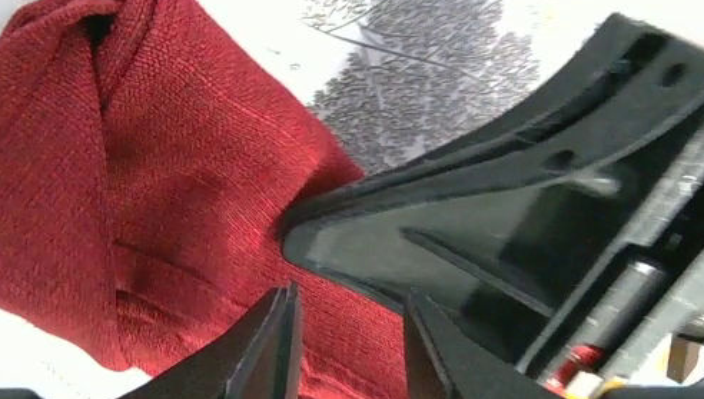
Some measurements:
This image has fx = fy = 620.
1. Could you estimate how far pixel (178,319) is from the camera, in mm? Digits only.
152
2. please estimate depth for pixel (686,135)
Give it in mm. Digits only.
144
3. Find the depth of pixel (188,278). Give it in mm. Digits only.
155
